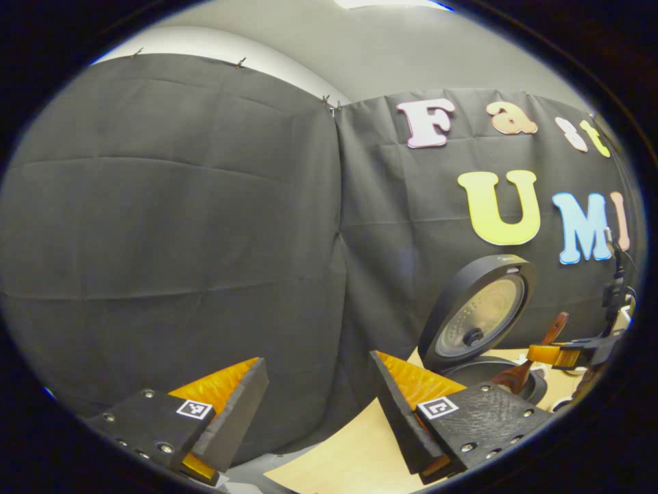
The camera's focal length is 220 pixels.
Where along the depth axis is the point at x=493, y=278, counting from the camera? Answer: approx. 256 mm
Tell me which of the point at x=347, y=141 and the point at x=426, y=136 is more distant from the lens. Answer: the point at x=347, y=141
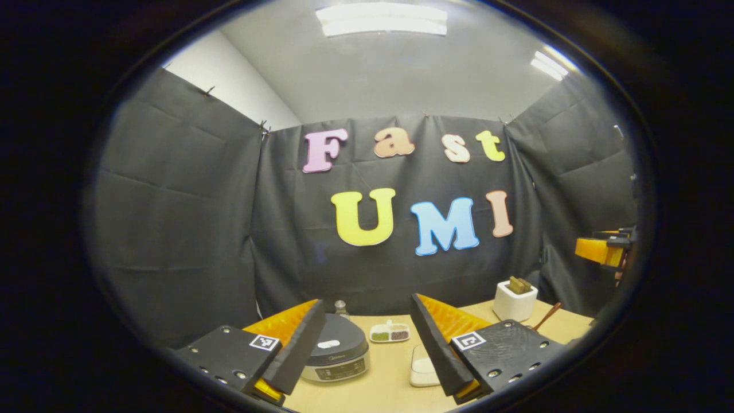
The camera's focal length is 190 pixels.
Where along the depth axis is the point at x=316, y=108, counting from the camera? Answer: approx. 2837 mm
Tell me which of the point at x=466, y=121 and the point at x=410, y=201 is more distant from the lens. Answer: the point at x=466, y=121
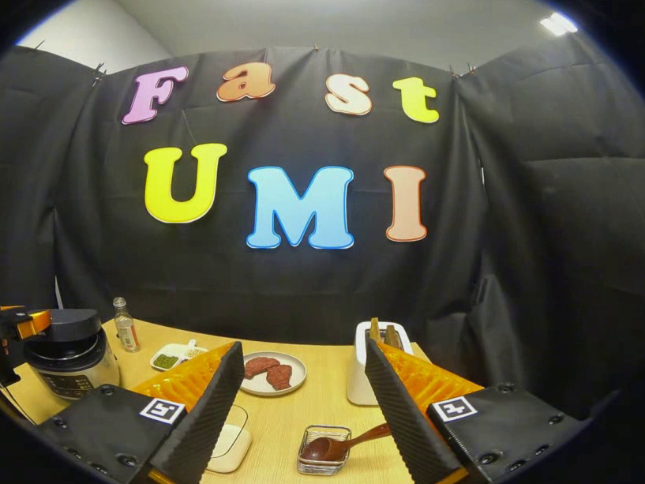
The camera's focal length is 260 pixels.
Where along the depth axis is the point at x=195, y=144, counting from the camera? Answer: approx. 791 mm
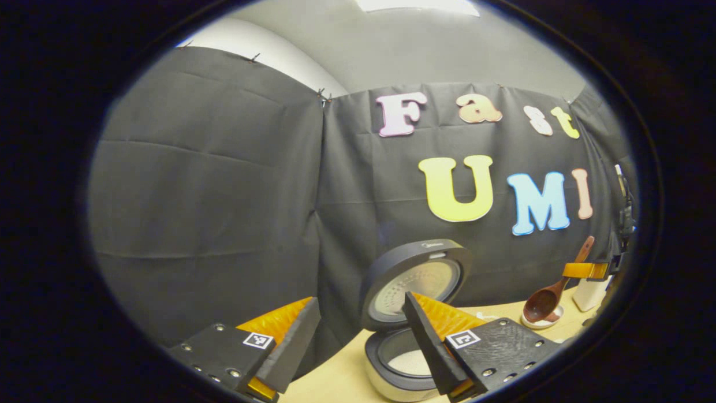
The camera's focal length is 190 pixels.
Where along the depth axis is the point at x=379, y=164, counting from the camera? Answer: approx. 900 mm
